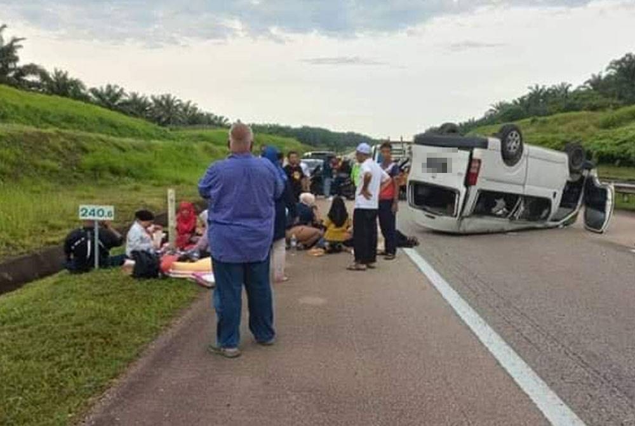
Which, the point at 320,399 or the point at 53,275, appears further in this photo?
the point at 53,275

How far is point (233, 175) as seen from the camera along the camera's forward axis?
19.9 ft

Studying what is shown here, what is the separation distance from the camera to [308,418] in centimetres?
457

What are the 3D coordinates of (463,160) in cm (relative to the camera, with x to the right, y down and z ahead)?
(276, -99, 1400)

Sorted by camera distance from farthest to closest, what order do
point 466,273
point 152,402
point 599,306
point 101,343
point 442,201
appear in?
point 442,201
point 466,273
point 599,306
point 101,343
point 152,402

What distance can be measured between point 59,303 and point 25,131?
2148 centimetres

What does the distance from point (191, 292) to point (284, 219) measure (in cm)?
164

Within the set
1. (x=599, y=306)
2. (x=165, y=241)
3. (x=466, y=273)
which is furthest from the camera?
(x=165, y=241)

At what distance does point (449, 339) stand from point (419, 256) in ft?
17.5

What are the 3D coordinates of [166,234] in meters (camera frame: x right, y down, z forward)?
(-2.68, 0.38, 13.14)

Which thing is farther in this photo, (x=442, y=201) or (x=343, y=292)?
(x=442, y=201)

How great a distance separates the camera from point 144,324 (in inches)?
271

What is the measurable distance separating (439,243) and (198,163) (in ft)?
105

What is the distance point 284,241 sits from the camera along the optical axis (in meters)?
9.83

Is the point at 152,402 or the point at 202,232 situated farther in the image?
the point at 202,232

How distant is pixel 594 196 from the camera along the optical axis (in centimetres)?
1609

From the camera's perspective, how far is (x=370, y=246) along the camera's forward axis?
34.2 ft

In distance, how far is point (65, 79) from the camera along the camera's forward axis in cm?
6444

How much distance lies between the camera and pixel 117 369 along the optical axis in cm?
548

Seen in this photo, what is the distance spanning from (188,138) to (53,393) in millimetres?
59182

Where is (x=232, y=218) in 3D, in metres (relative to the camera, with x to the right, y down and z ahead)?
(-0.69, 0.04, 6.06)

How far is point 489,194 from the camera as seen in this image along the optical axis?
48.4 ft

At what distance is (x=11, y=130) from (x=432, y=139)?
1802cm
